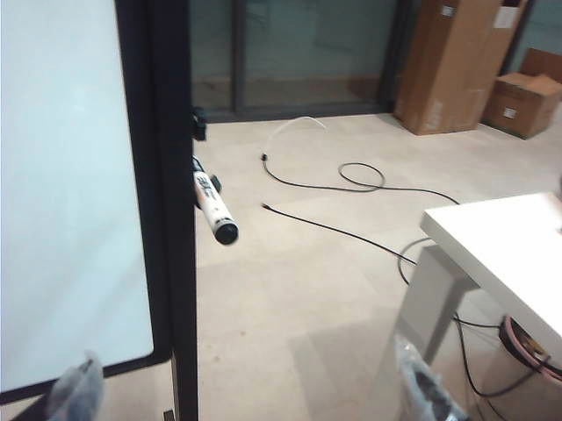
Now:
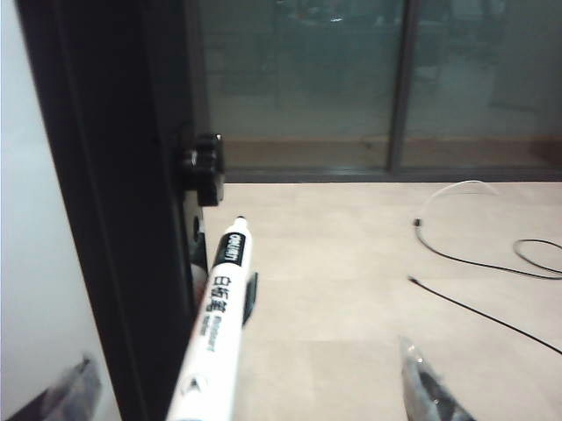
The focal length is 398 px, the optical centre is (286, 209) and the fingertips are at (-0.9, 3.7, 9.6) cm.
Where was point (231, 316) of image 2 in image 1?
[215, 190]
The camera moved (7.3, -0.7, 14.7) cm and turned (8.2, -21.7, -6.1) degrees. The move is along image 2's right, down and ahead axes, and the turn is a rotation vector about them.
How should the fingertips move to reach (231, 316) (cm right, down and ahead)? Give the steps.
Same point in image 1: (215, 190)
Lens distortion: small
With the camera's turn undone = (215, 190) rotated by (-8.2, 21.7, 6.1) degrees = (367, 248)
Disparity in x = 367 − 231 = 136 px
Pixels from centre = 367 − 286 = 81 px
Depth = (focal length × move right − pixels from centre × move ahead) / disparity = (398 × 7.3 − 81 × 14.7) / 136 = (2905.4 − 1190.7) / 136 = 1714.7 / 136 = 12.6 cm
Right of the camera = (x − centre x) × depth / focal length = (231 − 286) × 12.6 / 398 = -1.7 cm
Down from the camera = (y − centre y) × depth / focal length = (316 − 209) × 12.6 / 398 = 3.4 cm
From the fingertips = (right, down, depth) − fingertips = (-1.7, 3.4, 12.6) − (-0.9, 3.7, 9.6) = (-0.8, -0.3, 3.0) cm
Between the fingers? no
